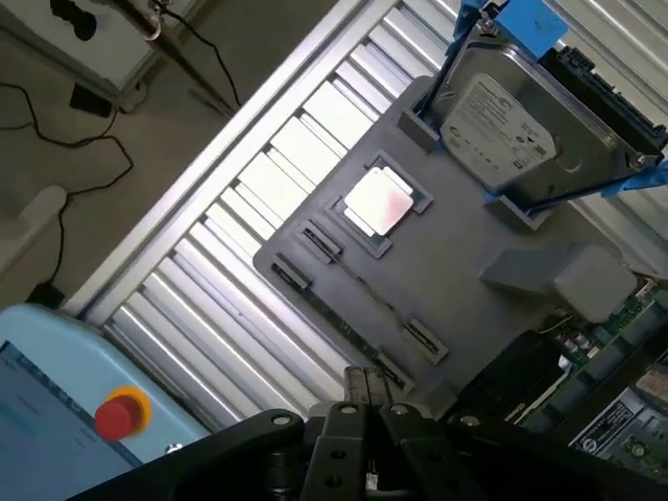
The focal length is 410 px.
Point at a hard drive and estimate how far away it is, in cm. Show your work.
Location: (539, 129)
Endpoints: (458, 52), (604, 184)
Apparent span = √((604 − 458)² + (184 − 52)²) = 197 px
True span ≈ 9.9 cm
Distance from the camera = focal length × true span / apparent span = 410 × 9.9 / 197 = 20.6 cm
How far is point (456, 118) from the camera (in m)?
0.264
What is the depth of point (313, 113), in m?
0.339
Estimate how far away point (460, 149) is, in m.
0.298
